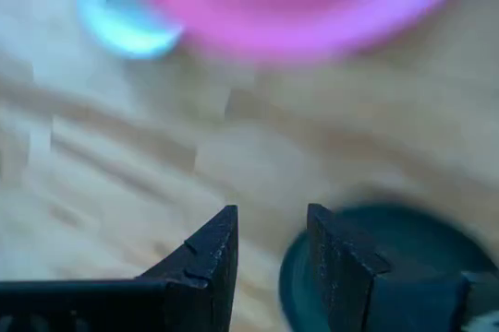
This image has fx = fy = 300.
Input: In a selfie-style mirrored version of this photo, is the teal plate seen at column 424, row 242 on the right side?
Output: No.
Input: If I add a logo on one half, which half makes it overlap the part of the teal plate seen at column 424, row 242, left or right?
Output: Right.
